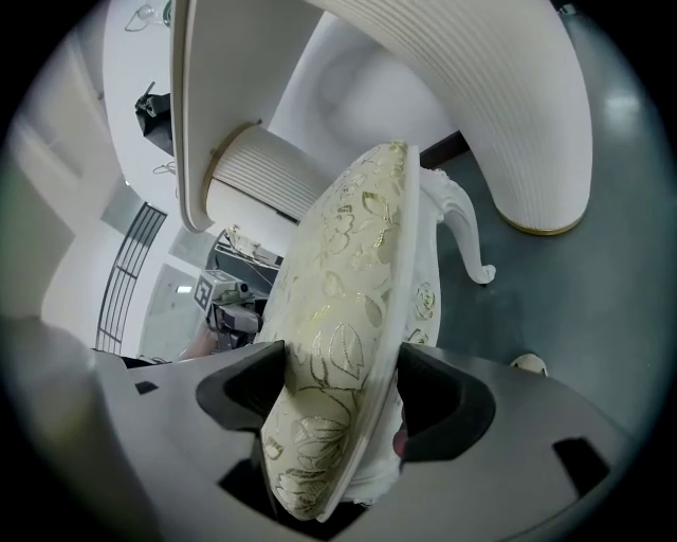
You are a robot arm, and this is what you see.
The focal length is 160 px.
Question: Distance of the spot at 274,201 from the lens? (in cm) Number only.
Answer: 44.9

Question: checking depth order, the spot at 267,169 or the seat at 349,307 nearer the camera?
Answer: seat at 349,307

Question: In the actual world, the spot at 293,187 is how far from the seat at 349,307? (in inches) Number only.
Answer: 19.2

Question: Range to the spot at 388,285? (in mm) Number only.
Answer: 81

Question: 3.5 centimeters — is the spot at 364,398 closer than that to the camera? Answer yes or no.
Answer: No.

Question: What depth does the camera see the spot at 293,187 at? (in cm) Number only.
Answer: 46.0

